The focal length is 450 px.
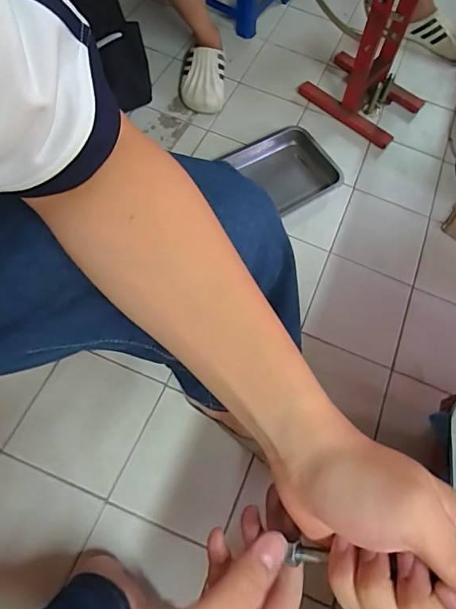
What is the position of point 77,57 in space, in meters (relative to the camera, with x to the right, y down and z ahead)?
(-0.090, -0.149, 0.261)

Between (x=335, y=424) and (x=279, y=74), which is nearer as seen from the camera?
(x=335, y=424)

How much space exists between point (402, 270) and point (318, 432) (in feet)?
2.598

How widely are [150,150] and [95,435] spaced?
2.182 ft

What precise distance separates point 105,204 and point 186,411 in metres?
0.630

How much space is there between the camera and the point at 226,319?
0.284 meters

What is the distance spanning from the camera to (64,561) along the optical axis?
0.790 meters

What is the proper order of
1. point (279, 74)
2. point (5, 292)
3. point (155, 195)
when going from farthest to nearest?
point (279, 74)
point (5, 292)
point (155, 195)

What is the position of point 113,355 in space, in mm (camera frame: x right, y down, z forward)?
(-212, 87, 904)

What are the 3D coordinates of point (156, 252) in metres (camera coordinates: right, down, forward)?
(-0.044, -0.034, 0.289)

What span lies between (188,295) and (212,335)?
0.029 m

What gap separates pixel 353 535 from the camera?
23.8cm

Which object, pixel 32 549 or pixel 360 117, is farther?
pixel 360 117

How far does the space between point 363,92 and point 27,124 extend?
1067 mm

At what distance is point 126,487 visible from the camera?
0.832 m

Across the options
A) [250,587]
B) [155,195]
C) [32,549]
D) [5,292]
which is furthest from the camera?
[32,549]

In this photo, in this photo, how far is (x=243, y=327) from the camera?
282 mm

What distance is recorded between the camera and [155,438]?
0.859 meters

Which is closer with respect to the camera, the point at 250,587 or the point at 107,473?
the point at 250,587

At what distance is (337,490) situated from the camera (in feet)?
0.788

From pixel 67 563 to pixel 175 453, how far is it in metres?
0.208

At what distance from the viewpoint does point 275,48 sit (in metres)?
1.202

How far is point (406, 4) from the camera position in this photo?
88.3 centimetres
